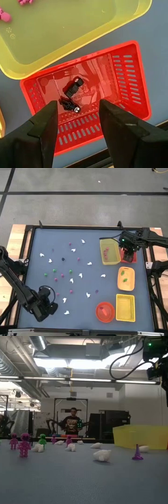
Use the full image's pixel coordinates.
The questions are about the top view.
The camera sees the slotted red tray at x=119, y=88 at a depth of 251 millimeters.
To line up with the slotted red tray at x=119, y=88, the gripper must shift right.
